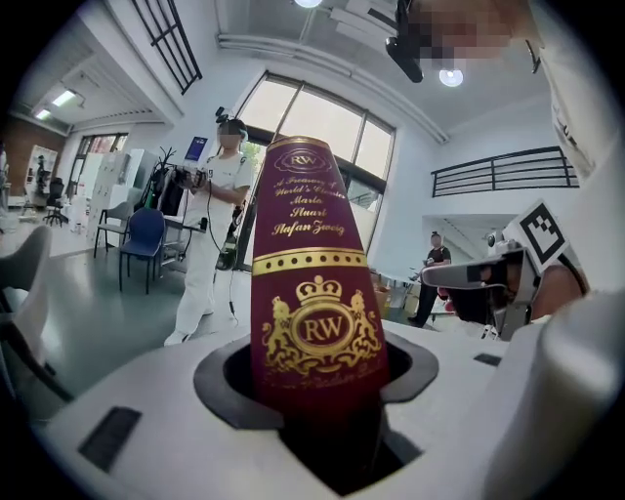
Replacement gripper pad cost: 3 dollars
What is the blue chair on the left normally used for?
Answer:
It is normally used for sitting on.
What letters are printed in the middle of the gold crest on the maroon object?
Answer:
RW
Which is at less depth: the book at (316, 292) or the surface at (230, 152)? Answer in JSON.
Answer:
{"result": "book at (316, 292)"}
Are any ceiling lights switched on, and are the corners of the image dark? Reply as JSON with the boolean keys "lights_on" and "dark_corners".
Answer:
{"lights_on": true, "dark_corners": true}
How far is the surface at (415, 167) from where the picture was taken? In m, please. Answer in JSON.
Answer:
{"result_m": 3.04}
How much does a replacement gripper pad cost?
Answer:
A replacement gripper pad costs 3 dollars.
